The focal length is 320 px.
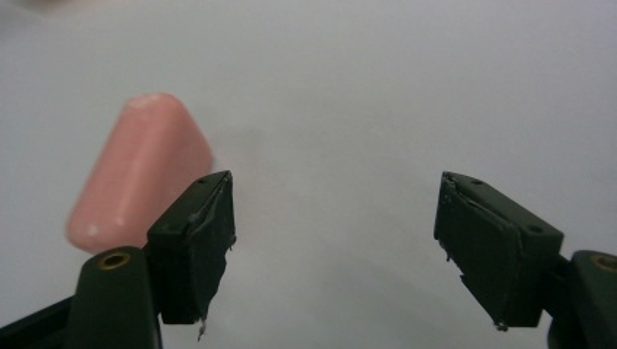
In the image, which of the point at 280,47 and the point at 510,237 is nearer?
the point at 510,237

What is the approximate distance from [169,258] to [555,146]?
19.3 cm

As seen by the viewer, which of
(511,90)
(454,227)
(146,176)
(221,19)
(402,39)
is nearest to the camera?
(454,227)

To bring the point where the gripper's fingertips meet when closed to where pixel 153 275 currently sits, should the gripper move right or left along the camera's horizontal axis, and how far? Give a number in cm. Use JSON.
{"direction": "left", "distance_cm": 4.2}

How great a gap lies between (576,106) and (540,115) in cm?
2.1

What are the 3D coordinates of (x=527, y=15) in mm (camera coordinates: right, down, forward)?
(155, -112, 221)

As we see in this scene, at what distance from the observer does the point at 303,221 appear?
0.166 metres

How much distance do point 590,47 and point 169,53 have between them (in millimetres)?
295

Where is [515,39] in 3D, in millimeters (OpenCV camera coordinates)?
(139, -90, 210)

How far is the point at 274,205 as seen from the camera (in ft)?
0.565

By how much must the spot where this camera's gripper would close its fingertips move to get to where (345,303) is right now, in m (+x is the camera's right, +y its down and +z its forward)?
(0.008, 0.052, 0.031)

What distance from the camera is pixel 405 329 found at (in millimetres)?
135

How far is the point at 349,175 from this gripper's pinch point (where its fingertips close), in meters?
0.066

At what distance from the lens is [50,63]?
0.263 m

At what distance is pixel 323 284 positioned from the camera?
149 mm

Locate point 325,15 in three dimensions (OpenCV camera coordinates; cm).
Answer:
(1.4, -12.8, 25.4)

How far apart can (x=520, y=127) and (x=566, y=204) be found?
48 millimetres

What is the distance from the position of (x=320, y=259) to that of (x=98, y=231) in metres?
0.094

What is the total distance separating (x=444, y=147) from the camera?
0.577 feet

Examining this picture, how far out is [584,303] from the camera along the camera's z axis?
55 millimetres

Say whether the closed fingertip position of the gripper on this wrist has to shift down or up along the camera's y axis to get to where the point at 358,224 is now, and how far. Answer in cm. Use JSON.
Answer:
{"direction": "down", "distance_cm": 1.9}

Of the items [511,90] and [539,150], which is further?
[511,90]

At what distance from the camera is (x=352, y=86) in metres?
0.209

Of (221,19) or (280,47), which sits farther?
(221,19)

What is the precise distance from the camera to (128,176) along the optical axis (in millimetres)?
127

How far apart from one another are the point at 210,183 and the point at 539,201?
0.510ft

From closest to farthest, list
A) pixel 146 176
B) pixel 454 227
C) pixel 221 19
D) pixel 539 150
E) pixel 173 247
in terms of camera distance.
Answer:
pixel 173 247
pixel 454 227
pixel 146 176
pixel 539 150
pixel 221 19
